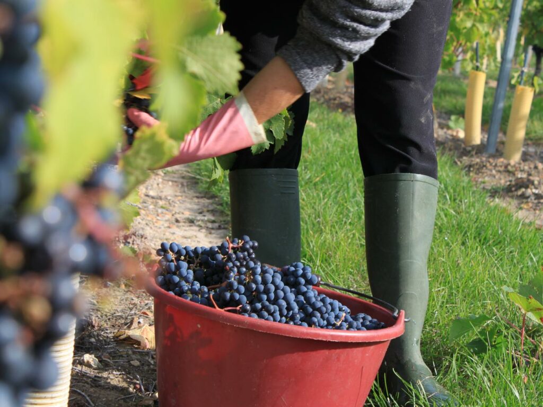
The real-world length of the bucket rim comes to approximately thirty-six centimetres.
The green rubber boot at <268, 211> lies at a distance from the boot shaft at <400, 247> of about twenty-five centimetres.
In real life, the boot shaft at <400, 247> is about thirty-one centimetres long.
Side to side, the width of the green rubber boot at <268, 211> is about thirteen centimetres.
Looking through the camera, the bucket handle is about one hundred fifty-five centimetres away.
